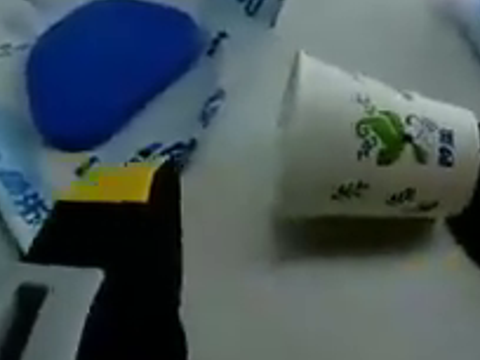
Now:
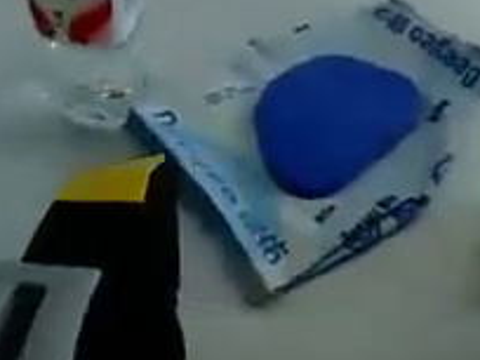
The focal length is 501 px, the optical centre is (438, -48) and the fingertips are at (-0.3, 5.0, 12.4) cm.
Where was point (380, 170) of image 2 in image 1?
[150, 114]
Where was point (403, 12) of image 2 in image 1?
out of view
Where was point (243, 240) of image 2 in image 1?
out of view
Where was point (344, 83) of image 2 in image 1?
[118, 26]
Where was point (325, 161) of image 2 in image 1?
[91, 110]
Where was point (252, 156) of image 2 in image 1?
[23, 113]
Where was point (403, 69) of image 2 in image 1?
[182, 4]
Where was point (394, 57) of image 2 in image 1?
out of view
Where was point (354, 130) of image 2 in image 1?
[123, 74]
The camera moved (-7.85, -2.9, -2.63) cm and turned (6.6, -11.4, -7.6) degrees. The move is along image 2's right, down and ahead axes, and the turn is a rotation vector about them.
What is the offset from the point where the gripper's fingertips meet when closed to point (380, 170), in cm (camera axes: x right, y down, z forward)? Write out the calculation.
Match in image 1: (150, 114)
Lens distortion: too large to triangulate
Estimated depth ≈ 24.1 cm
Right of the camera ≈ -3.1 cm
Down from the camera ≈ 11.3 cm
From the fingertips = (right, down, depth) - fingertips = (-3.1, 11.3, 24.1) - (-0.3, 5.0, 12.4) = (-2.8, 6.3, 11.7) cm
Would the fingertips close on that exact spot? no
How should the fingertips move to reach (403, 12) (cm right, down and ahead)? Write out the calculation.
Match in image 1: out of view, so can't triangulate
Estimated depth ≈ 34.9 cm
Right of the camera = (x - centre x) · depth / focal length = (403 - 438) · 34.9 / 501 = -2.4 cm
Down from the camera = (y - centre y) · depth / focal length = (12 - (-48)) · 34.9 / 501 = 4.2 cm
From the fingertips = (right, down, depth) - fingertips = (-2.4, 4.2, 34.9) - (-0.3, 5.0, 12.4) = (-2.1, -0.8, 22.5) cm
Would the fingertips close on that exact spot? no
